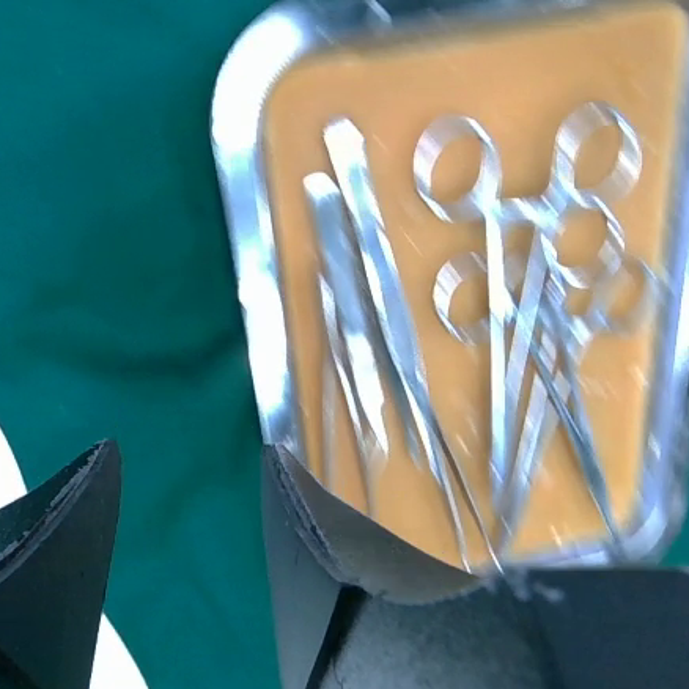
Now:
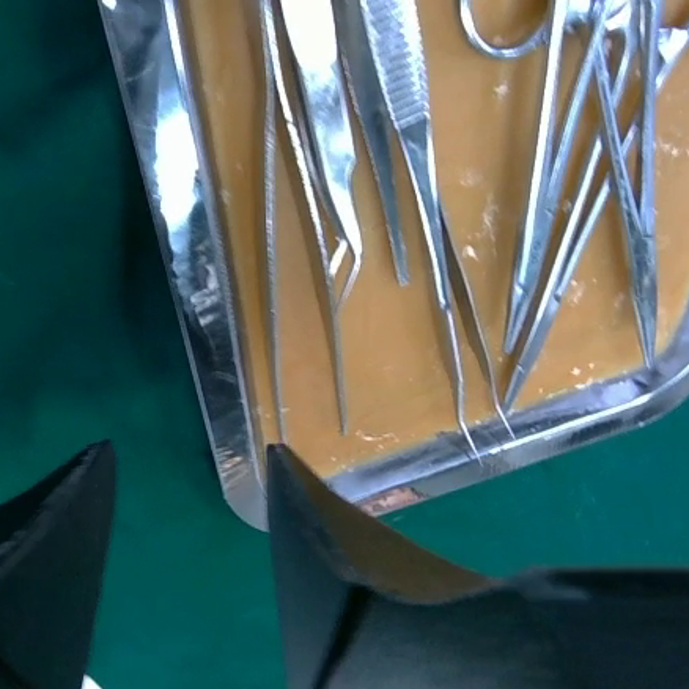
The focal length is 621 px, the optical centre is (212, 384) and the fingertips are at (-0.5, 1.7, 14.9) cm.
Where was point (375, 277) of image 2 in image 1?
[399, 467]
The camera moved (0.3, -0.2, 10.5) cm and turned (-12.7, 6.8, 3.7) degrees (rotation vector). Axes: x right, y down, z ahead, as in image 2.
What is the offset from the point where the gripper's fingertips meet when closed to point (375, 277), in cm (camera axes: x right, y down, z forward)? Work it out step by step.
Same point in image 1: (399, 467)
Lens distortion: small
Without the rotation = (399, 467) rotated by (12.7, -6.8, -3.7) degrees = (321, 319)
Disparity in x = 321 − 375 = -54 px
Pixels from centre = 321 − 212 = 109 px
Depth = (focal length × move right − pixels from centre × move ahead) / disparity = (621 × 0.3 − 109 × 10.5) / (-54) = (186.3 − 1144.5) / (-54) = -958.2 / (-54) = 17.7 cm
Right of the camera = (x − centre x) × depth / focal length = (375 − 212) × 17.7 / 621 = 4.6 cm
Down from the camera = (y − centre y) × depth / focal length = (277 − 384) × 17.7 / 621 = -3.0 cm
From the fingertips = (right, down, depth) − fingertips = (4.6, -3.0, 17.7) − (-0.5, 1.7, 14.9) = (5.1, -4.7, 2.8) cm
Would the fingertips close on that exact spot? no
